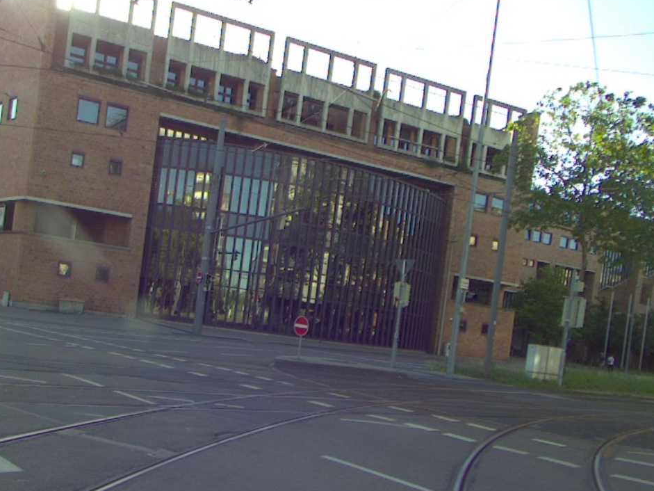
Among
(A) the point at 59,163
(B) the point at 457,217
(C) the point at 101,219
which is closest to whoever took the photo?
(A) the point at 59,163

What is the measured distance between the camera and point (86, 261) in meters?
41.6

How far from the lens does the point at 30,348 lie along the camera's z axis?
50.1ft

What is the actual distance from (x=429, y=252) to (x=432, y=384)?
104ft

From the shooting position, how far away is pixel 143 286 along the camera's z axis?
43719 millimetres

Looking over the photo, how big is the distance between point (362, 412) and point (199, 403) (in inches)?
135

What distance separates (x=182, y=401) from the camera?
10.5 meters

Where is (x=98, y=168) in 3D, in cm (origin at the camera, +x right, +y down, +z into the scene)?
(-1433, -471, 4219)

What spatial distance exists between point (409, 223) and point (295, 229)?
33.1 feet

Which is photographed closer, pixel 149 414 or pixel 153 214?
pixel 149 414

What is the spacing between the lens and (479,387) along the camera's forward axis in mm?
24605

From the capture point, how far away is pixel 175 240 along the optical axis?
44.4 m

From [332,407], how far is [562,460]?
13.4ft

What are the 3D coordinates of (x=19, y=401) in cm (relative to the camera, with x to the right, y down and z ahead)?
(-391, 189, 816)

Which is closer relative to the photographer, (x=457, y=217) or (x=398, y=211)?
(x=398, y=211)

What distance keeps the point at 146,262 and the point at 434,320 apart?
23735 millimetres

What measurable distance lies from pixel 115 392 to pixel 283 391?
449cm

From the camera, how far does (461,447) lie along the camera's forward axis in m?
10.1

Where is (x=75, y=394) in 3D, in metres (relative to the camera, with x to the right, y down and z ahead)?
(-3.65, 2.06, 9.43)

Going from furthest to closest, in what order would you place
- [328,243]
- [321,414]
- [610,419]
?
1. [328,243]
2. [610,419]
3. [321,414]

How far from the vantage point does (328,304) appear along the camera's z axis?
46.8 m

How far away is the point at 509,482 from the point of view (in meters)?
7.97

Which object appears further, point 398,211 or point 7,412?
point 398,211
